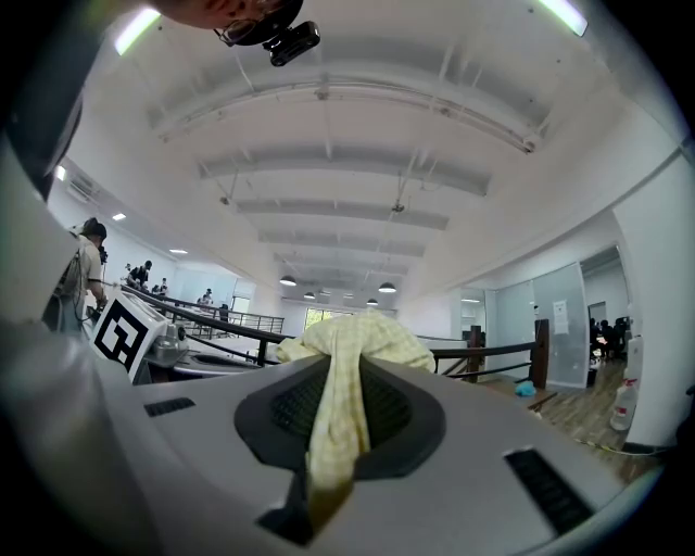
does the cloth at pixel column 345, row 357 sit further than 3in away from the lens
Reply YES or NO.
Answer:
YES
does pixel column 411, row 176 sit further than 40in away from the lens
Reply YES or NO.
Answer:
YES
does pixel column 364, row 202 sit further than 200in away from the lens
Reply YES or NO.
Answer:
NO
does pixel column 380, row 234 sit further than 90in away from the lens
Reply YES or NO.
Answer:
YES
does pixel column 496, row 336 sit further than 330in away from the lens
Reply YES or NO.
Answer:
NO
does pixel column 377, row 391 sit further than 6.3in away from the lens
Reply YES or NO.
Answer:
NO
